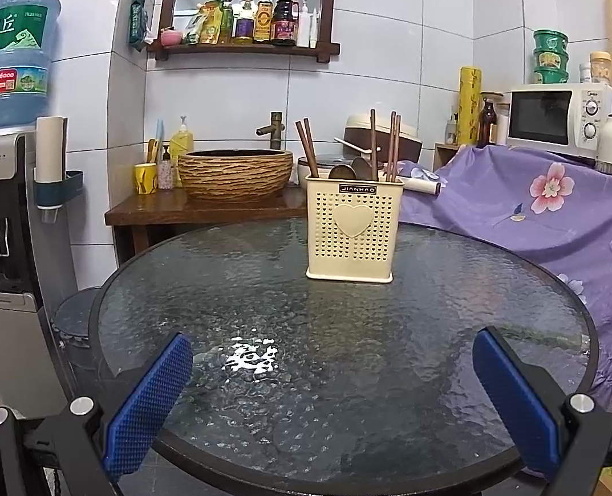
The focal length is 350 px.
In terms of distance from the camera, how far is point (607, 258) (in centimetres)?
59.7

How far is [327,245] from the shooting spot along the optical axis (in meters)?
0.525

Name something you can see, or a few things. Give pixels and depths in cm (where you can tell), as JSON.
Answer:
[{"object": "cream perforated utensil holder", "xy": [349, 230], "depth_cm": 51.0}, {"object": "white microwave", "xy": [554, 120], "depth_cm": 89.3}, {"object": "purple floral cloth", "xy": [591, 234], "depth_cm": 64.5}, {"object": "round glass table", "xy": [277, 417]}, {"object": "woven basin", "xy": [236, 171], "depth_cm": 97.6}]

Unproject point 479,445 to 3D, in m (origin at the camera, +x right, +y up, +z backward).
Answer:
(0.135, -0.162, -0.223)

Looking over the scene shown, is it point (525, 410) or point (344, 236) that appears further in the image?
point (344, 236)

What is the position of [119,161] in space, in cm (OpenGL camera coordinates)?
(-62.7, 27.8, -102.3)

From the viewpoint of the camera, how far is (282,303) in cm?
46.9

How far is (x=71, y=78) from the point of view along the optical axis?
804mm

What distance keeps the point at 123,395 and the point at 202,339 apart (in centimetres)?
31.1

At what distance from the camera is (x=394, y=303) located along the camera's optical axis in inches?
18.54

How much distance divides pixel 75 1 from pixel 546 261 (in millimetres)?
1589

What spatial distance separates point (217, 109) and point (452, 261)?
1.100m

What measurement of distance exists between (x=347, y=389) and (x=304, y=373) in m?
0.047

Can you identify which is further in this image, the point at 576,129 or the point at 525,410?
the point at 576,129

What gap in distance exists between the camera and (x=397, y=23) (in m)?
1.291

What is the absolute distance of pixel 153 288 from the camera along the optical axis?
493mm

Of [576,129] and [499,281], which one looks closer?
[499,281]

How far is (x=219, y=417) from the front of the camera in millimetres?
265
